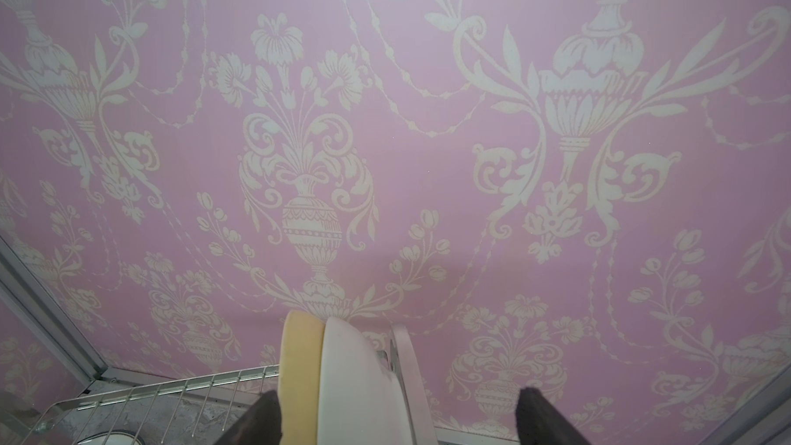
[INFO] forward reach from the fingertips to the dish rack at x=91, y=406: 11.0 cm
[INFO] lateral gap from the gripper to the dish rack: left: 27.8 cm
